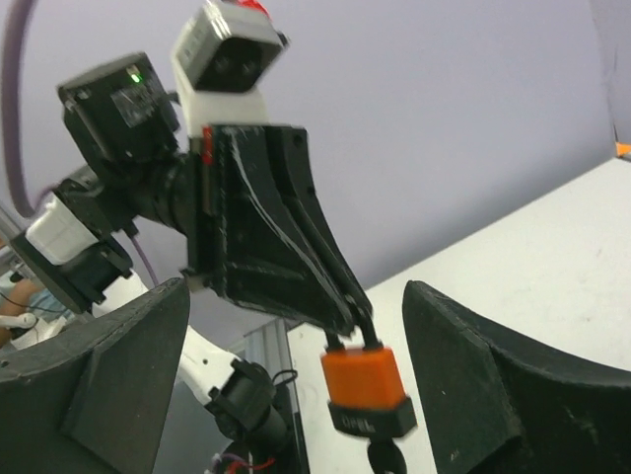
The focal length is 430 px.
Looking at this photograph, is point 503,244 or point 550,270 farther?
point 503,244

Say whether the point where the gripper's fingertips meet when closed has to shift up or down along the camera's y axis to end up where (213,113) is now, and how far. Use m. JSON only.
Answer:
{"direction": "up", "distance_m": 0.086}

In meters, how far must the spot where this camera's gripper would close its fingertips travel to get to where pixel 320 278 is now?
0.07

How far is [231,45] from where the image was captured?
21.1 centimetres

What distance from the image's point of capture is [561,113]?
80.1cm

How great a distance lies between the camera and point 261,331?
876mm

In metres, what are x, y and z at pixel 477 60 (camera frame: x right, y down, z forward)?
(0.277, -0.301, 0.734)

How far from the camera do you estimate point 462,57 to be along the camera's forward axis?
72.8 cm

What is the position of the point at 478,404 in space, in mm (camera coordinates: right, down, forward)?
(33, 34, 88)

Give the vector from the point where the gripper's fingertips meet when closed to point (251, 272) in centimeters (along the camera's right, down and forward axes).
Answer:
(-2.9, 0.2, 9.2)

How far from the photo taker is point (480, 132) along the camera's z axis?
2.591 feet

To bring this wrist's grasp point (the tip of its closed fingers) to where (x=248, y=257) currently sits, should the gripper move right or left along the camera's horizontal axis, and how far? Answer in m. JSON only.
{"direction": "left", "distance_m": 0.030}

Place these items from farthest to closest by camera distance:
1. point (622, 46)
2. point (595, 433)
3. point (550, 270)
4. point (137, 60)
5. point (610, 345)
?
point (622, 46) → point (550, 270) → point (610, 345) → point (137, 60) → point (595, 433)

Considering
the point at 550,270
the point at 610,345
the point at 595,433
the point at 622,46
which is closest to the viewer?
the point at 595,433

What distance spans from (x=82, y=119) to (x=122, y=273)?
0.31m

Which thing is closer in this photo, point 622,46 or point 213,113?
point 213,113

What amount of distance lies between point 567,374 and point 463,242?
784mm

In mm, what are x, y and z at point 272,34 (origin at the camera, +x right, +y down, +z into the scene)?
(-23, -108, 226)

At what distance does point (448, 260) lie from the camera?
2.601 feet

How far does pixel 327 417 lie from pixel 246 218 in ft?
1.58

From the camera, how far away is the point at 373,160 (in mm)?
777

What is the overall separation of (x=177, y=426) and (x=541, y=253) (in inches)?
27.32

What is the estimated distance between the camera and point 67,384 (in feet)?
0.23

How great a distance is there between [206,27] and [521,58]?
2.313 ft

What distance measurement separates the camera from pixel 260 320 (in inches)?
34.82

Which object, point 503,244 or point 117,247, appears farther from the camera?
point 503,244

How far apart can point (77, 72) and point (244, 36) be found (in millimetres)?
549
